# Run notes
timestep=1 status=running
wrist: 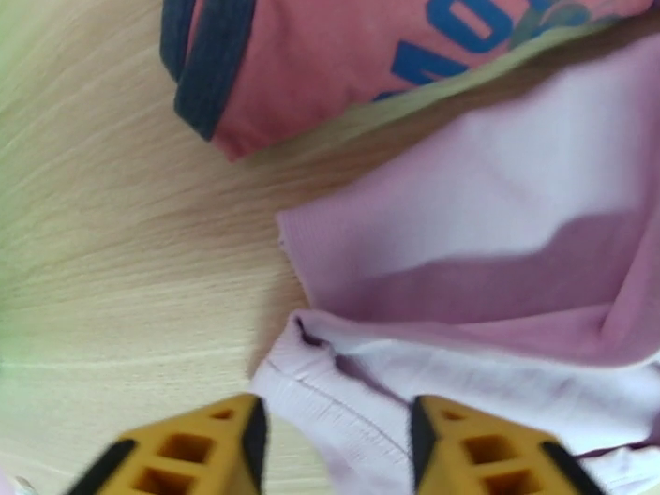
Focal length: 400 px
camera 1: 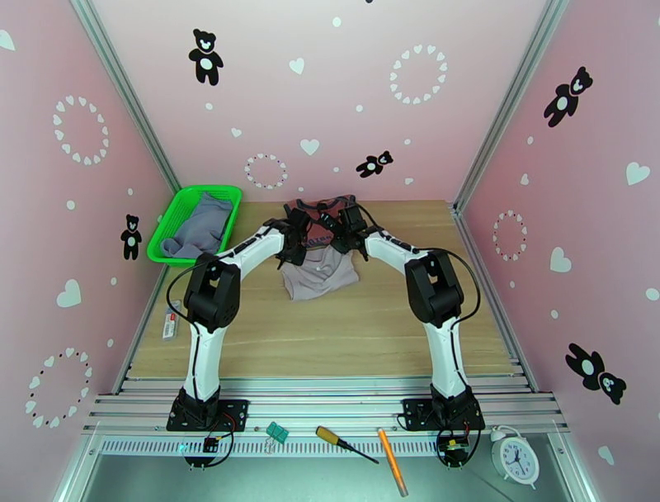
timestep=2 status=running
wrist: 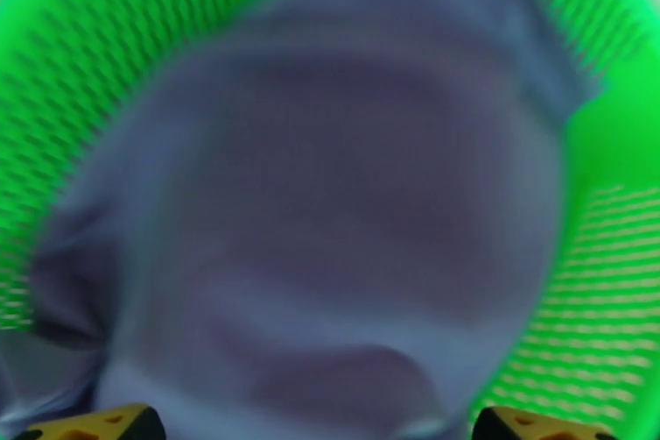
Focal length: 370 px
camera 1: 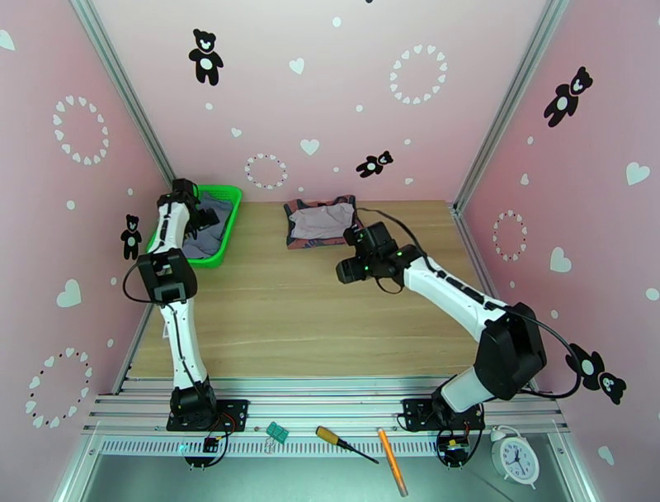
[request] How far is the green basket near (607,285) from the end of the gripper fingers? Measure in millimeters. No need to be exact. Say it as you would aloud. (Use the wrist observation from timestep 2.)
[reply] one hundred thirty-seven millimetres
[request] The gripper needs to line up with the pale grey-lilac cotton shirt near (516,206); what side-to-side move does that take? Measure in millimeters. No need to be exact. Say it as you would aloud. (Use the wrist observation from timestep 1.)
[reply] right by fifty-seven millimetres
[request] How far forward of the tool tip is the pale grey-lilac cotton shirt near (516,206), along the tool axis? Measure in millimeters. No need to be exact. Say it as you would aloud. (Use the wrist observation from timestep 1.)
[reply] forty-eight millimetres
